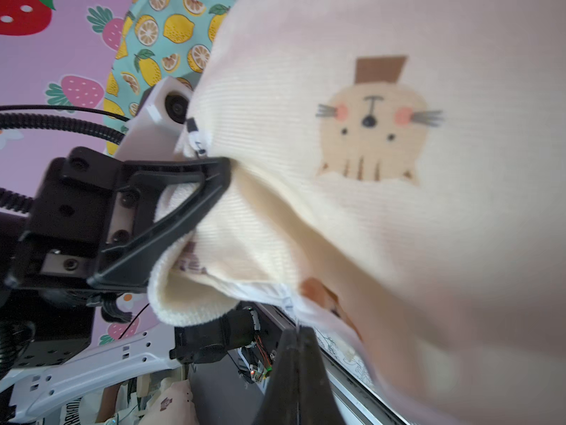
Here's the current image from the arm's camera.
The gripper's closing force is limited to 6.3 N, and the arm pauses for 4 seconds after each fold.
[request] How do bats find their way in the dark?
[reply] Many bats use echolocation, emitting calls and listening for the returning echoes.
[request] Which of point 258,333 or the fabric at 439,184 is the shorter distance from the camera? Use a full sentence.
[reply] Looking at point 258,333 and the fabric at 439,184, the camera sits closer to the fabric at 439,184.
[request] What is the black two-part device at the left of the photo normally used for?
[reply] It is normally used for gripping and holding objects.
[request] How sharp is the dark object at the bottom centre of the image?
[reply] It is blurred and out of focus.
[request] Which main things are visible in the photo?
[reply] Printed fabrics, black grippers, cables and white robot parts.
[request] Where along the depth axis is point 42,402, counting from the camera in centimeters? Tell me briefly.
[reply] The range from the camera to point 42,402 is 31.9 centimeters.
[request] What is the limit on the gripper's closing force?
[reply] 6.3 N
